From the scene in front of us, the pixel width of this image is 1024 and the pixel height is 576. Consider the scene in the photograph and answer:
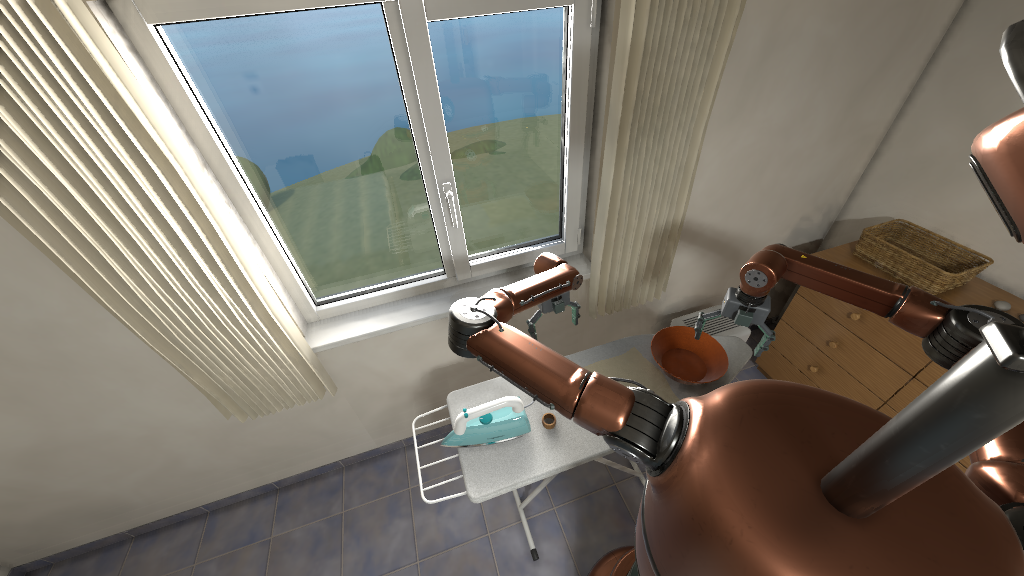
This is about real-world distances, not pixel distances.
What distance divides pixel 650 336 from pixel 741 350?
1.045 feet

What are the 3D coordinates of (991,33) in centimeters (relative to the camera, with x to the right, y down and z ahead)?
(176.9, -93.9, 136.7)

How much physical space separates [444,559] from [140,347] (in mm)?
1458

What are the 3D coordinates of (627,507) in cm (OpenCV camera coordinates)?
(55.7, 105.8, 178.7)

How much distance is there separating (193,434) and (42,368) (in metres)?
0.54

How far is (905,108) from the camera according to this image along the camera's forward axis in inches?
64.86

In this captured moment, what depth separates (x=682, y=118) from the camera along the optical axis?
4.011 feet

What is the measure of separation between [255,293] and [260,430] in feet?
2.81

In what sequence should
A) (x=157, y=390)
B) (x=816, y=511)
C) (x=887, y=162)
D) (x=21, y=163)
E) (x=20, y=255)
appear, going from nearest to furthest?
(x=816, y=511)
(x=21, y=163)
(x=20, y=255)
(x=157, y=390)
(x=887, y=162)

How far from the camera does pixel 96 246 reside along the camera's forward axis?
0.92m

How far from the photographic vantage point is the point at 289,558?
171.8cm

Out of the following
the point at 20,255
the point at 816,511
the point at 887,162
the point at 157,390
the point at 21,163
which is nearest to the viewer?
the point at 816,511

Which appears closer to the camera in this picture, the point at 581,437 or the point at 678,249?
the point at 581,437

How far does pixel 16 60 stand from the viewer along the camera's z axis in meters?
0.69

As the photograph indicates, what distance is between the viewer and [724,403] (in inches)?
22.42

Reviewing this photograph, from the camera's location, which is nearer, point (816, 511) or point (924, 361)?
point (816, 511)

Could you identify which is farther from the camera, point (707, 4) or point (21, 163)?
point (707, 4)

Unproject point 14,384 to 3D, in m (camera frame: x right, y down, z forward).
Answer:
(-1.580, 0.307, 1.177)

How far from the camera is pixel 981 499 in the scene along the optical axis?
0.45 meters

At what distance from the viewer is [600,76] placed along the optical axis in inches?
47.39

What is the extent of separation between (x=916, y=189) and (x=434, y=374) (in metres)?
2.38

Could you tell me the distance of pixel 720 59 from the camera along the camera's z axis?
1138 mm

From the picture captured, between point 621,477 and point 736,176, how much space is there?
60.37 inches
